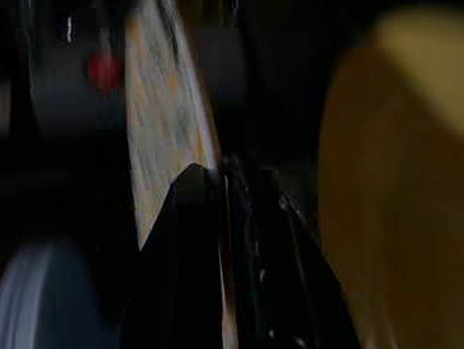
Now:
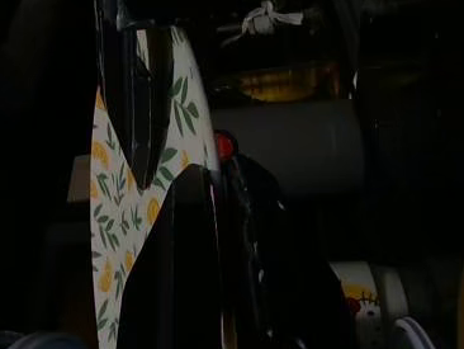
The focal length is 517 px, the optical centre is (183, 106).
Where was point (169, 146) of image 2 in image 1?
moved
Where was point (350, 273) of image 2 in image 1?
hidden
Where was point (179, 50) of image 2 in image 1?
moved
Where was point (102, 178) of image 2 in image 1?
moved
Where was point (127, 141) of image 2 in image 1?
moved
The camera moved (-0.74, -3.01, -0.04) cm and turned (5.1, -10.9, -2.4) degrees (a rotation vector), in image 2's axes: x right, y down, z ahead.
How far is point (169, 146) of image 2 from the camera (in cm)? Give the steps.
In image 1: it moved, so can't triangulate
Depth by eye ~ 14.4 cm
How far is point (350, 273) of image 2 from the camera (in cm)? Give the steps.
In image 1: hidden, so can't triangulate
Depth by eye ~ 44.4 cm
